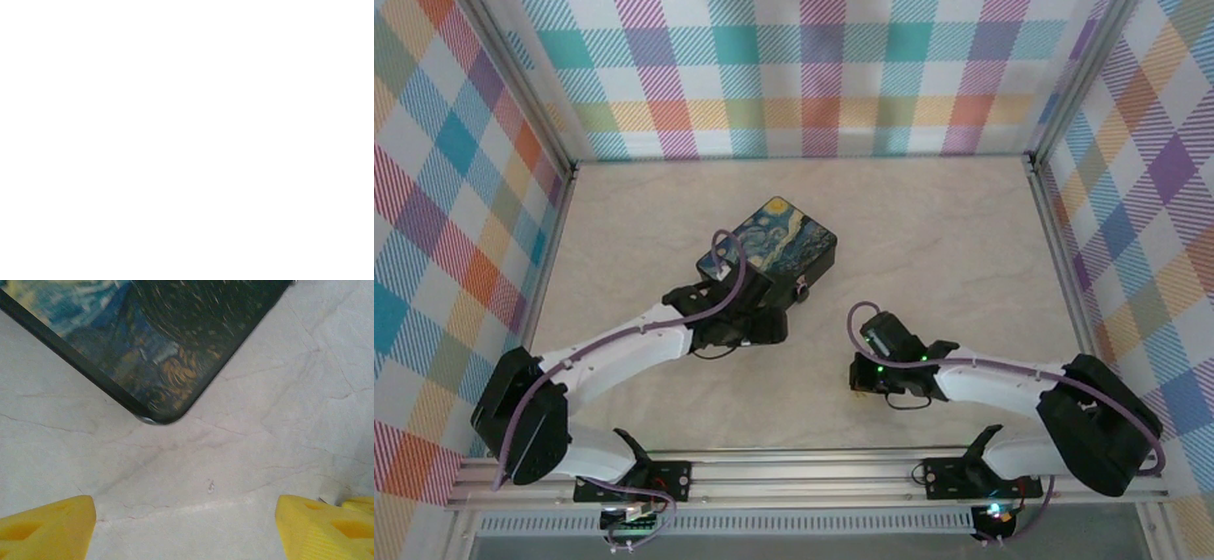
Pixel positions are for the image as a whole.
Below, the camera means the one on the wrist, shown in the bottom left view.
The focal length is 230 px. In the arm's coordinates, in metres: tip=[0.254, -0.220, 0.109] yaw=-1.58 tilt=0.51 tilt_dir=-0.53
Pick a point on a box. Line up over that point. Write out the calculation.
Box: pixel (176, 344)
Spot straight below the gripper: (153, 464)
Error right in the picture ≈ -0.003 m
Error up in the picture ≈ 0.066 m
Picture right, in the arm's axes = (cos(yaw), sin(yaw)) = (cos(-1.58), sin(-1.58)) = (-0.009, -1.000)
Picture up, in the arm's axes = (-sin(yaw), cos(yaw)) = (1.000, -0.009)
Move = error right × picture right + error up × picture up = -0.003 × (-0.009, -1.000) + 0.066 × (1.000, -0.009) = (0.066, 0.002) m
New position = tip + move = (0.254, -0.220) + (0.066, 0.002) = (0.320, -0.218) m
Length of the move = √(0.066² + 0.002²) = 0.066 m
Lined up before moving (within 0.02 m)? 0.066 ≥ 0.02, so no
